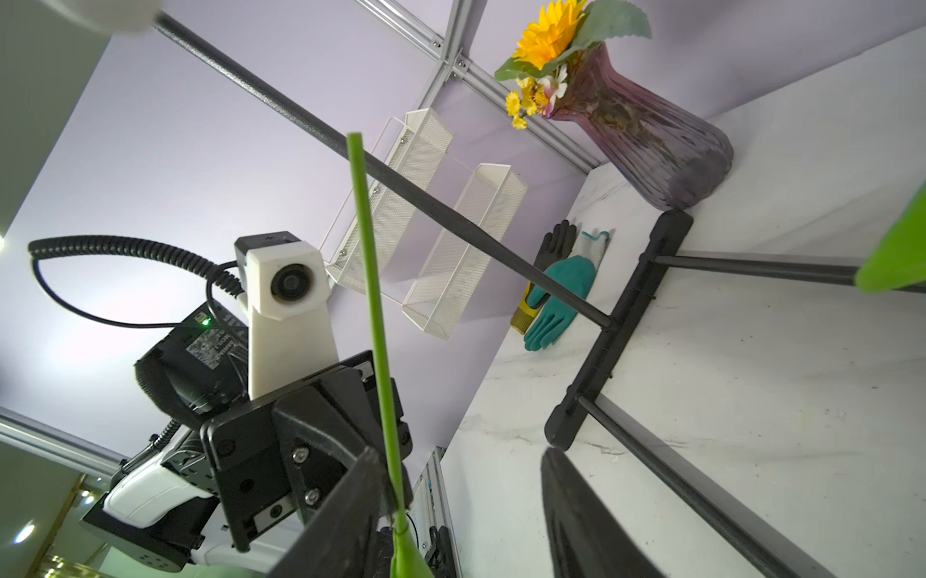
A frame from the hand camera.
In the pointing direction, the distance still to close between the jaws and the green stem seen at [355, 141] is 49 millimeters.
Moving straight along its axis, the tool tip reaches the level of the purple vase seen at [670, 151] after 343 millimeters.
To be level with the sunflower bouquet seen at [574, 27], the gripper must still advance 311 millimeters.
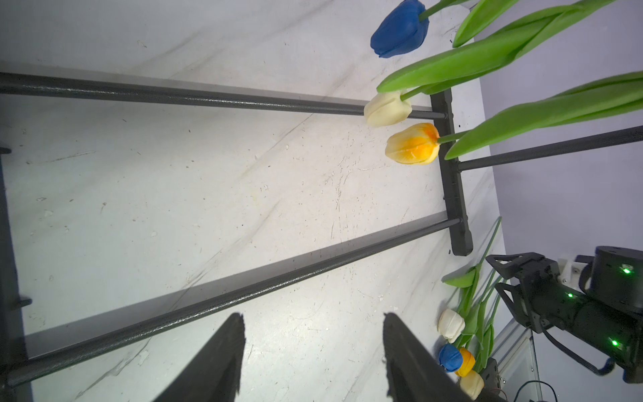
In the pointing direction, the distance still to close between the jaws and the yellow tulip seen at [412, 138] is 106 millimeters.
